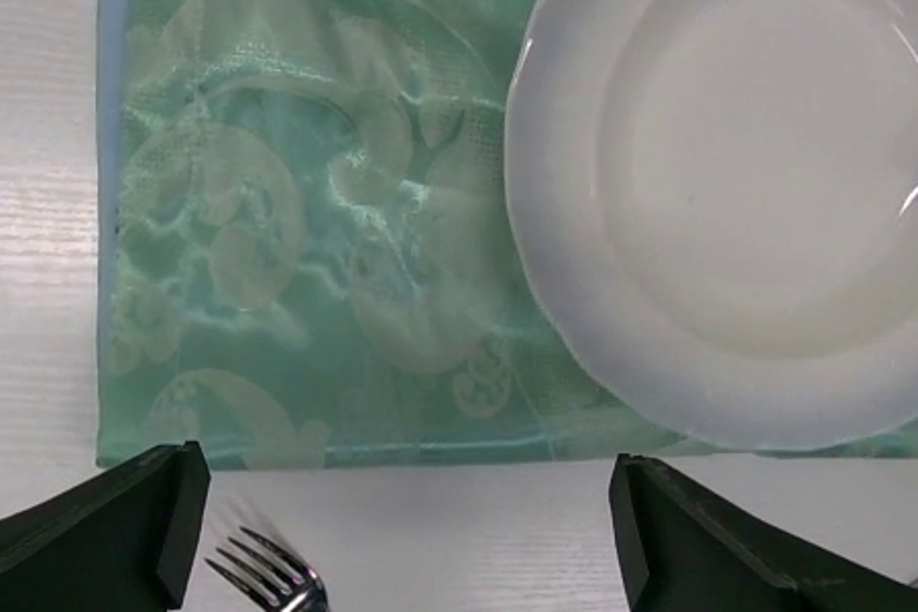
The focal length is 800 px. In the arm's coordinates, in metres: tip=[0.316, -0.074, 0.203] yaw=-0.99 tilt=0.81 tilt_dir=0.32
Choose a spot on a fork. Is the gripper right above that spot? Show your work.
Fork: pixel (265, 570)
Where the gripper would land: (305, 374)
Offset right in the picture ≈ -0.017 m
Offset up in the picture ≈ -0.086 m
Picture right, in the arm's axes = (cos(yaw), sin(yaw)) = (cos(-0.99), sin(-0.99)) = (0.549, -0.836)
Picture up, in the arm's axes = (-sin(yaw), cos(yaw)) = (0.836, 0.549)
Move = offset right × picture right + offset up × picture up = -0.017 × (0.549, -0.836) + (-0.086) × (0.836, 0.549) = (-0.081, -0.033) m
Goal = tip + move = (0.316, -0.074) + (-0.081, -0.033) = (0.235, -0.107) m
Length of the move = √((-0.081)² + (-0.033)²) = 0.087 m
Lined up (within 0.02 m)? 0.087 ≥ 0.02, so no
